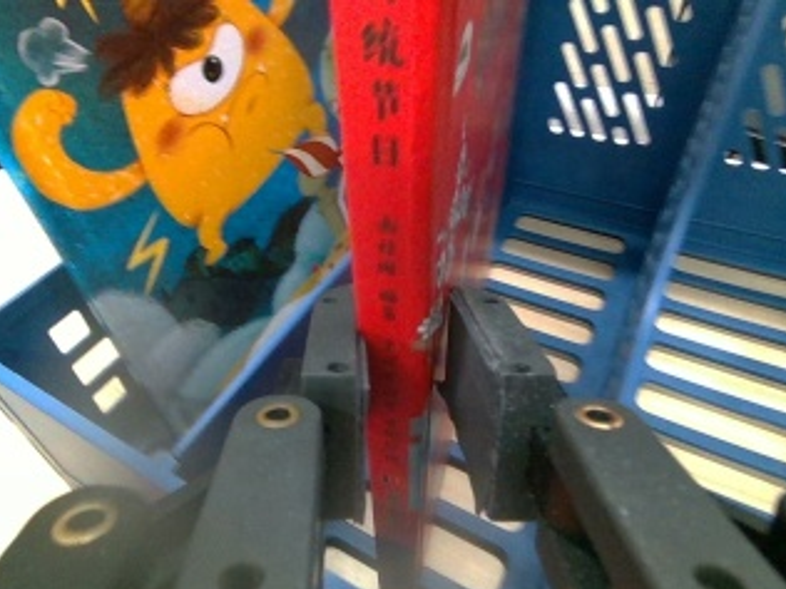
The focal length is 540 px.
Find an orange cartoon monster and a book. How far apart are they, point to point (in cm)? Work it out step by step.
Orange cartoon monster: pixel (205, 68), depth ≈ 17.8 cm
Book: pixel (150, 105), depth ≈ 16.7 cm
Gap across the image ≈ 2.1 cm
Depth gap = 17.8 - 16.7 = 1.1 cm
Total distance = √(gap across the image² + depth gap²) = √(2.1² + 1.1²) = 2.4 cm
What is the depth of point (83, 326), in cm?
18.9
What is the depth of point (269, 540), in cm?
5.2
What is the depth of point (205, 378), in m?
0.218
